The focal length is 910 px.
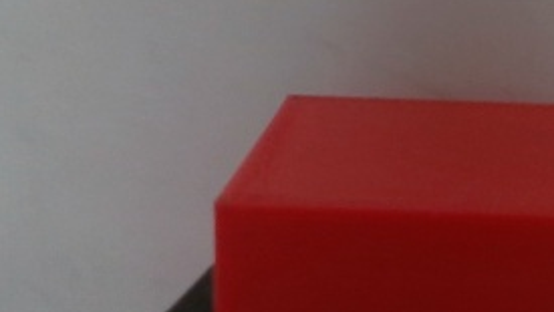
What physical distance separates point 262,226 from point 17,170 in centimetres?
8.3

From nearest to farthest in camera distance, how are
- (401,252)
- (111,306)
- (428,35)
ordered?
(401,252) < (428,35) < (111,306)

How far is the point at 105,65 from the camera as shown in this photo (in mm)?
156

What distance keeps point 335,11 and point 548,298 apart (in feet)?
0.23

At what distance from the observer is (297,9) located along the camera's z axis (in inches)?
5.79

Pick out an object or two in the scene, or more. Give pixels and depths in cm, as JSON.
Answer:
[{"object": "red cube", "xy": [472, 272], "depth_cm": 9.1}]

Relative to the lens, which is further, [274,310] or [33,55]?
[33,55]

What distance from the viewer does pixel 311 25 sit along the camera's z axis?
0.15m

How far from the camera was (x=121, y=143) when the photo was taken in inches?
6.25

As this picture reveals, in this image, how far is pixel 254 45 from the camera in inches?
5.91

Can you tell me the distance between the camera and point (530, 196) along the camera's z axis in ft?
0.31

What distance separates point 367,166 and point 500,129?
0.03 m

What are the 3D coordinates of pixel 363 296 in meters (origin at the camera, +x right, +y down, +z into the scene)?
(0.009, 0.014, 0.093)

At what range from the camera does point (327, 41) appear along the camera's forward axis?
0.15m

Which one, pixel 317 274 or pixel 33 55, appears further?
pixel 33 55

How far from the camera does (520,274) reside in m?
0.09

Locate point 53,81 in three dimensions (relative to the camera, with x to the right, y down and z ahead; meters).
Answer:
(-0.037, -0.013, 0.159)

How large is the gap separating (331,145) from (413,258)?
30 mm
